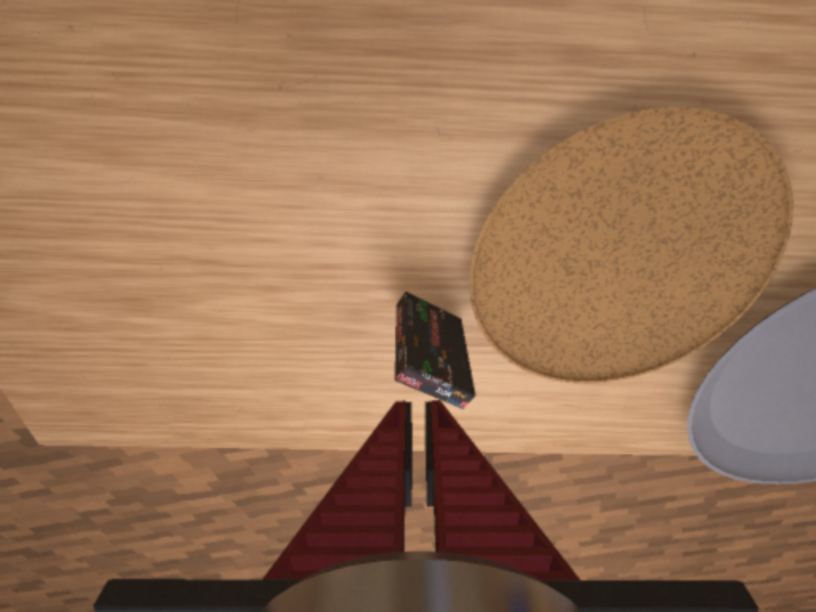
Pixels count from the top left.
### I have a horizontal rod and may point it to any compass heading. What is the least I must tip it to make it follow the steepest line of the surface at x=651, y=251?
approximately 0 degrees

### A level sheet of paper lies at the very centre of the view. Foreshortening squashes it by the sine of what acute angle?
approximately 55 degrees

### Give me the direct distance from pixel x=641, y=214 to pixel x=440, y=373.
approximately 4.8 inches

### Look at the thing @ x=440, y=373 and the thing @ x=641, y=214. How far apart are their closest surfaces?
approximately 0.3 inches

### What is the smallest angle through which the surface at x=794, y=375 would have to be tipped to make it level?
approximately 0 degrees

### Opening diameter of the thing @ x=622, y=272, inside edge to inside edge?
approximately 5.9 inches

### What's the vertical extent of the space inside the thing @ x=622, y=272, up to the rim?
approximately 0.3 inches

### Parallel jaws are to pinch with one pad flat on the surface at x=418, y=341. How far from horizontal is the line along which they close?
approximately 0 degrees

